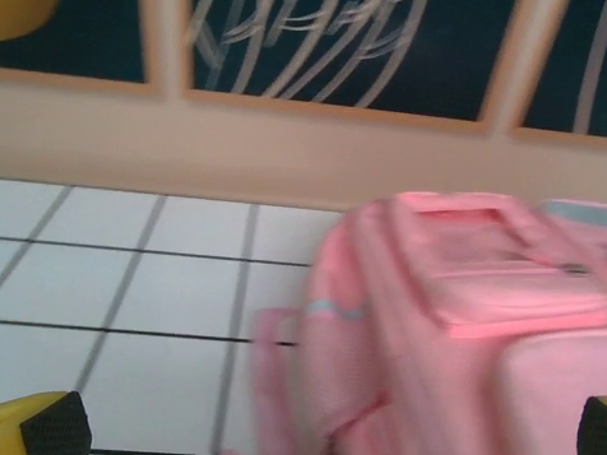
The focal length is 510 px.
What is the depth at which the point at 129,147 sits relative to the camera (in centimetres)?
55.0

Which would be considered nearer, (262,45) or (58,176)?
(262,45)

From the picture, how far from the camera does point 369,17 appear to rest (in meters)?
0.48

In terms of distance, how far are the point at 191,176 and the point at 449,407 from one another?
16.08 inches

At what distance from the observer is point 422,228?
14.02 inches

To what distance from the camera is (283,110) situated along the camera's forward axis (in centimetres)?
52.9

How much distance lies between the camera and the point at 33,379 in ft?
1.16

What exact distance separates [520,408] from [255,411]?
0.616ft

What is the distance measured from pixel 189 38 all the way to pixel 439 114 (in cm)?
26.4

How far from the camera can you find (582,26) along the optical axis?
48.0cm

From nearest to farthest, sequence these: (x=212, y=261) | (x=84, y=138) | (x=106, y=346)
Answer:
(x=106, y=346)
(x=212, y=261)
(x=84, y=138)

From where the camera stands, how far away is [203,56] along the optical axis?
501mm

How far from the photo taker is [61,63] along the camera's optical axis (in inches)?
19.84

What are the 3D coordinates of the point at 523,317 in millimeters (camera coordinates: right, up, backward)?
(121, -50, -271)

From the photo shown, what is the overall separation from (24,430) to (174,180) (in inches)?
20.11

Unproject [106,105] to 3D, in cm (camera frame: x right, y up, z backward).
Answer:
(-20.1, 12.5, -52.5)

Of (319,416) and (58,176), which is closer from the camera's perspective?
(319,416)

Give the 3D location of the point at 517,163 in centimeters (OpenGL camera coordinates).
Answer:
(24.2, 7.2, -56.1)

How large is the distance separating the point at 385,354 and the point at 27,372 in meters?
0.26

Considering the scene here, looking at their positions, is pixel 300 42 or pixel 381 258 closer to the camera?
pixel 381 258

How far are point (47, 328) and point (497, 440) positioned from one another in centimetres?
33.3

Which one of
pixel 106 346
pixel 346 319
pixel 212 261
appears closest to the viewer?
pixel 346 319

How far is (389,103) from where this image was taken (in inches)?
20.71
